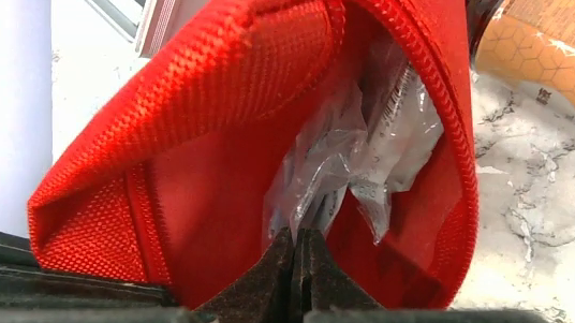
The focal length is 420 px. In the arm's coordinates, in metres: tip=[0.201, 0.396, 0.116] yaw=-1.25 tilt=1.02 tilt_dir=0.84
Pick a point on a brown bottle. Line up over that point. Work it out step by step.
Brown bottle: pixel (568, 43)
Spot straight below the gripper: (299, 236)
Offset right in the image ≈ 0.075 m
Offset up in the image ≈ 0.066 m
Image right, in the arm's axes = (cos(yaw), sin(yaw)) = (cos(-1.25), sin(-1.25)) = (0.315, -0.949)
Image up, in the arm's axes = (-sin(yaw), cos(yaw)) = (0.949, 0.315)
Move = offset right · image right + offset up · image up = 0.075 · (0.315, -0.949) + 0.066 · (0.949, 0.315) = (0.086, -0.050) m
New position = tip + move = (0.201, 0.396) + (0.086, -0.050) = (0.287, 0.346) m
Distance to move = √(0.086² + (-0.050)²) = 0.099 m
Lined up before moving (within 0.02 m)? 0.099 ≥ 0.02, so no
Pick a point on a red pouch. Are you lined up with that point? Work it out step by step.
Red pouch: pixel (152, 197)
Spot straight below the gripper: (299, 236)
Offset right in the image ≈ 0.000 m
Offset up in the image ≈ 0.017 m
Image right, in the arm's axes = (cos(yaw), sin(yaw)) = (cos(-1.25), sin(-1.25)) = (0.315, -0.949)
Image up, in the arm's axes = (-sin(yaw), cos(yaw)) = (0.949, 0.315)
Move = offset right · image right + offset up · image up = 0.000 · (0.315, -0.949) + 0.017 · (0.949, 0.315) = (0.016, 0.005) m
New position = tip + move = (0.201, 0.396) + (0.016, 0.005) = (0.217, 0.401) m
Distance to move = √(0.016² + 0.005²) = 0.017 m
Lined up (within 0.02 m)? 0.017 < 0.02, so yes
